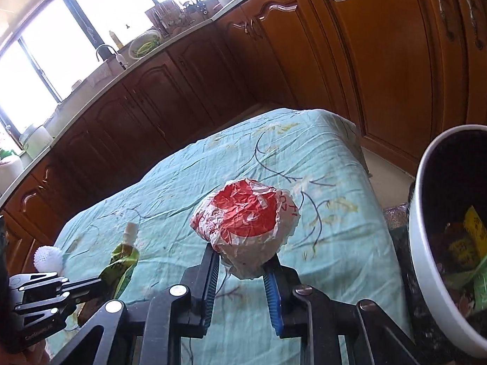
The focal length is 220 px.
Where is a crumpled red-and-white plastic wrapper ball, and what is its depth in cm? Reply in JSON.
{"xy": [248, 223], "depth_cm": 10.1}
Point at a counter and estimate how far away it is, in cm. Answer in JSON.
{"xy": [191, 29], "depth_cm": 106.6}
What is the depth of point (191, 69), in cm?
122.1
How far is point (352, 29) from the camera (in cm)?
40.5
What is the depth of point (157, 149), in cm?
143.1
